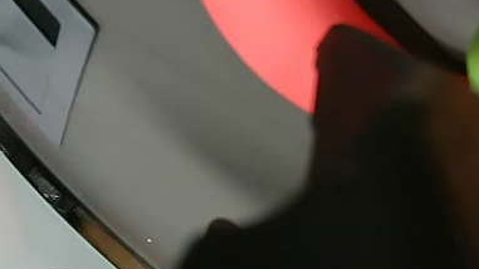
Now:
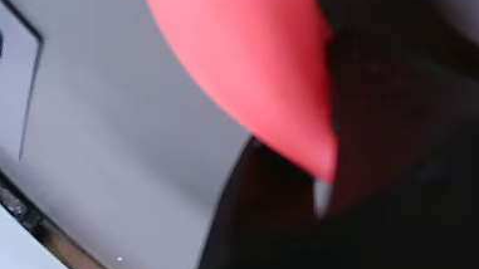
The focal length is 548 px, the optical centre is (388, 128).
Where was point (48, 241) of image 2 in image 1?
[81, 228]
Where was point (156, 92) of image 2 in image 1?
[193, 75]
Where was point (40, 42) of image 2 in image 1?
[96, 30]
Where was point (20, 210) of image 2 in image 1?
[55, 197]
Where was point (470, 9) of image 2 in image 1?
[428, 0]
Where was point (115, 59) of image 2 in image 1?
[160, 48]
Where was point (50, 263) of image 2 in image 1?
[81, 246]
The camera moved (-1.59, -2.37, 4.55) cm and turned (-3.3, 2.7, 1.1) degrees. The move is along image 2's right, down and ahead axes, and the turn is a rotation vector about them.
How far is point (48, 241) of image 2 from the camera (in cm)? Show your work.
In image 1: (81, 228)
Lens distortion: too large to triangulate
Depth: about 36.7 cm
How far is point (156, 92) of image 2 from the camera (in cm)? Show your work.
In image 1: (193, 75)
Lens distortion: too large to triangulate
Depth: about 19.4 cm
